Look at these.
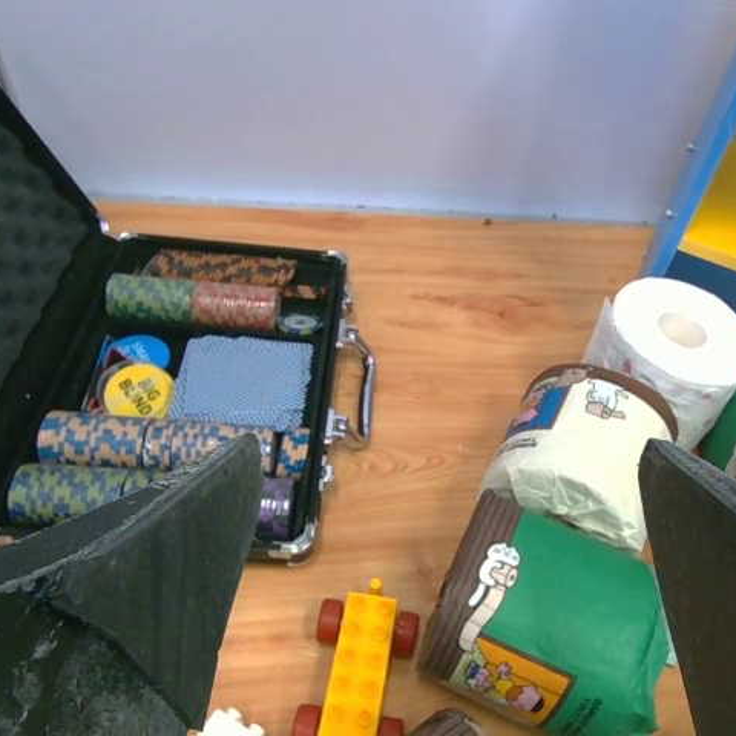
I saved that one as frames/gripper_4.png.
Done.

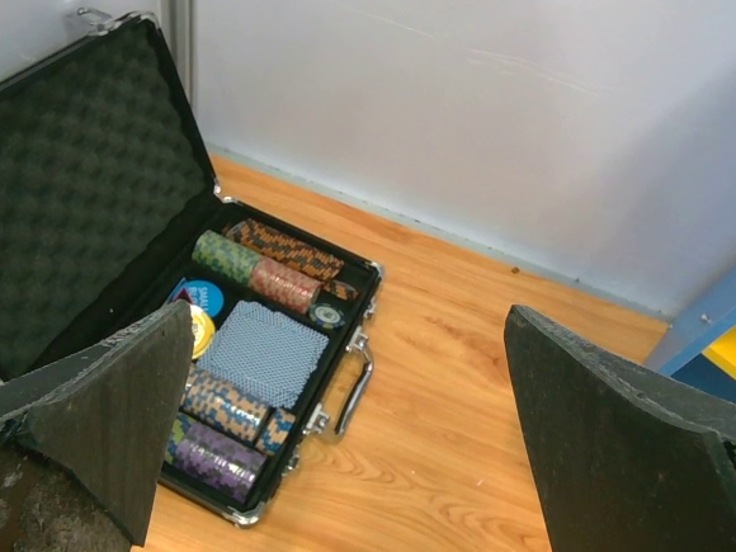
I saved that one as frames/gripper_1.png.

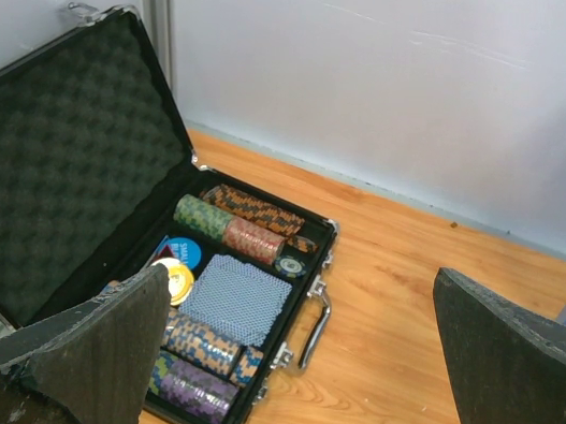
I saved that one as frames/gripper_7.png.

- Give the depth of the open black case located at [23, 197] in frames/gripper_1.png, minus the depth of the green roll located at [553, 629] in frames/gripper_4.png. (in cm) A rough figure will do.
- 8 cm
